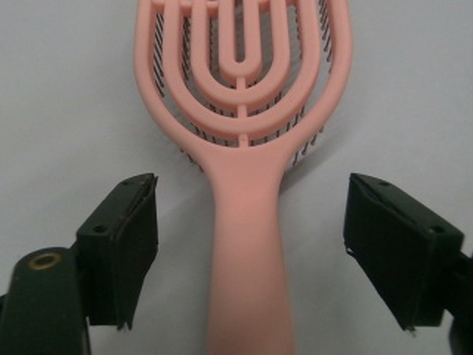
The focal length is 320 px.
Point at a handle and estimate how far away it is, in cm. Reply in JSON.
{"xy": [250, 324], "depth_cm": 8.7}
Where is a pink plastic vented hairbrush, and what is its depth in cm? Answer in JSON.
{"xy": [229, 77], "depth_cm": 10.9}
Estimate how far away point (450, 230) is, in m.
0.07
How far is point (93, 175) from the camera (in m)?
0.13
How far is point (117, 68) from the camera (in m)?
0.15
